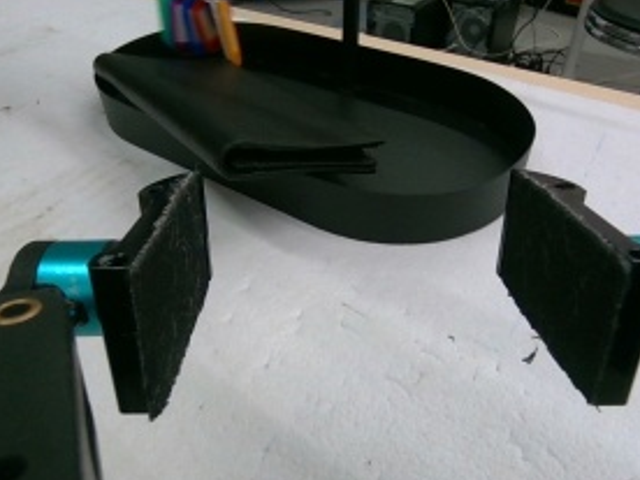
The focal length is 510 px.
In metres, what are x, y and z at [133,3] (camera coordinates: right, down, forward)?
(-0.211, -0.268, 0.562)

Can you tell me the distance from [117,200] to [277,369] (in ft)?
0.471

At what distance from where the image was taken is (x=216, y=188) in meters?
0.281

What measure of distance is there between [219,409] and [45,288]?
115 millimetres

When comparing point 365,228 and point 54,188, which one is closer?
point 365,228

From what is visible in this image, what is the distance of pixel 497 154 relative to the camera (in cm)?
30.3

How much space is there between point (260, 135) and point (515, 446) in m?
0.155

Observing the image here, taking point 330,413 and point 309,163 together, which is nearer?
point 330,413

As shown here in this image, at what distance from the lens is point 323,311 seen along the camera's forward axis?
213 mm

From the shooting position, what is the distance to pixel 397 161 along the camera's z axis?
0.985 ft

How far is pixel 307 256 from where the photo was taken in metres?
0.239

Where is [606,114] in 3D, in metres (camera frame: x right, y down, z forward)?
(0.195, -0.085, 0.342)

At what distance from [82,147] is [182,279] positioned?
26.2 centimetres

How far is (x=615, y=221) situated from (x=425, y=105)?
0.145 m

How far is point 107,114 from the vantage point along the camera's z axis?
12.67 inches

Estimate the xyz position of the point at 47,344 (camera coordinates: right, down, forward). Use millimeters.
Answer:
(-34, 13, 63)

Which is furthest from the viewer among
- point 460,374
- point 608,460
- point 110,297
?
point 460,374

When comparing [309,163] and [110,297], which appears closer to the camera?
[110,297]

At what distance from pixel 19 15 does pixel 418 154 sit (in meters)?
0.485

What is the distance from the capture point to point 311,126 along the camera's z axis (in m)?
0.257

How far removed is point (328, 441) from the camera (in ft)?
0.556

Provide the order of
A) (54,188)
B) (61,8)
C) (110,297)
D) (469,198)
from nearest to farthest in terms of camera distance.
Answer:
(110,297) → (469,198) → (54,188) → (61,8)

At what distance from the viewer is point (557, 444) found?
168 mm
